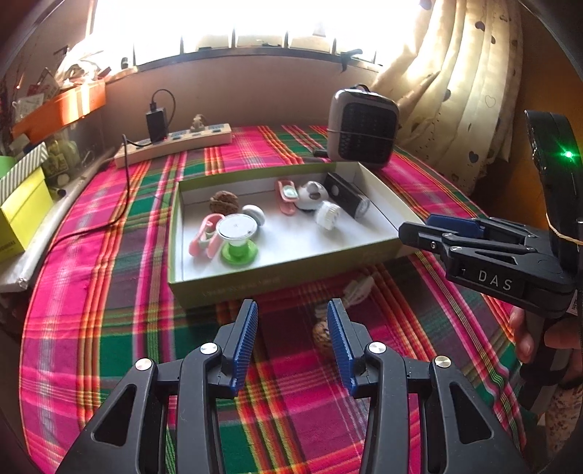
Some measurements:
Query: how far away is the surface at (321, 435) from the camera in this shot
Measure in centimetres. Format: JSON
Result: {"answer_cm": 10.5}
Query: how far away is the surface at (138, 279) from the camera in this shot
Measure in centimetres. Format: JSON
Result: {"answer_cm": 17.3}
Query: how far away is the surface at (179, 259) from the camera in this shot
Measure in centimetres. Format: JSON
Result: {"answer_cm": 18.0}
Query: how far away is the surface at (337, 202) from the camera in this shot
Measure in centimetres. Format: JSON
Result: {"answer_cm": 26.9}
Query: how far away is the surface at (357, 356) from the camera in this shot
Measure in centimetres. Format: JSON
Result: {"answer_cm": 7.4}
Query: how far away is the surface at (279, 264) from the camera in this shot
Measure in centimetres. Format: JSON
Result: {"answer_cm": 15.4}
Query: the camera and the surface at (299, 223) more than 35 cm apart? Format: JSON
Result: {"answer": false}
